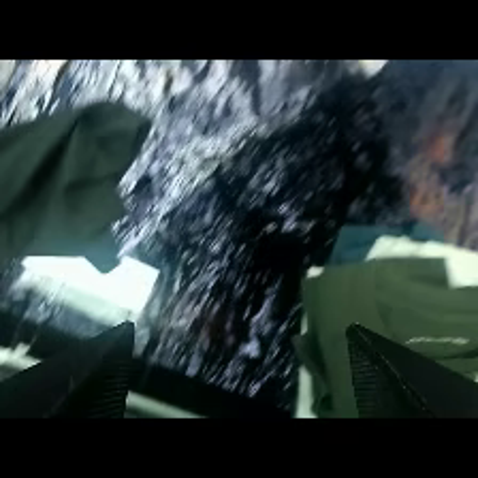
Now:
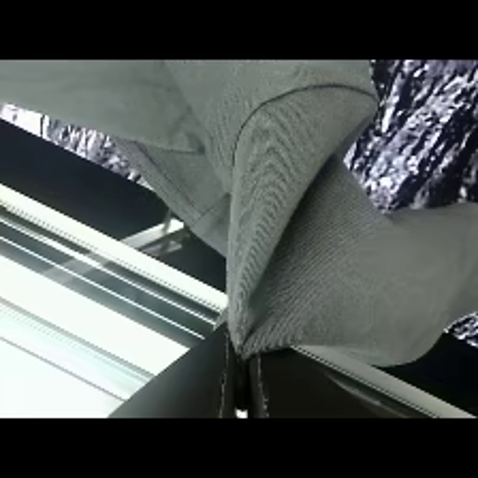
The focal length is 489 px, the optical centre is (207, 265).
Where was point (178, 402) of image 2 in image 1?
on the gripper
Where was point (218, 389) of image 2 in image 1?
on the gripper
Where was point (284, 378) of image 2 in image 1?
on the gripper
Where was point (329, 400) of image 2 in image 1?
on the gripper
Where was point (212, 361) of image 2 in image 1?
on the gripper
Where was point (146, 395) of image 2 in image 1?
on the gripper
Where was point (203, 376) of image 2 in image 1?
on the gripper
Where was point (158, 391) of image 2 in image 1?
on the gripper
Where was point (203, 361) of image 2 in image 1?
on the gripper
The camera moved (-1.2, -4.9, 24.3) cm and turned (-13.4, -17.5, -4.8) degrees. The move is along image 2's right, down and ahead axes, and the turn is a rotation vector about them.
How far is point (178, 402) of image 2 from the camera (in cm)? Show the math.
In image 1: it moves with the camera, so can't triangulate
Depth by eye ≈ 10.2 cm
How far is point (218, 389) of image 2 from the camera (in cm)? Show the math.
In image 1: it moves with the camera, so can't triangulate
Depth by eye ≈ 10.9 cm
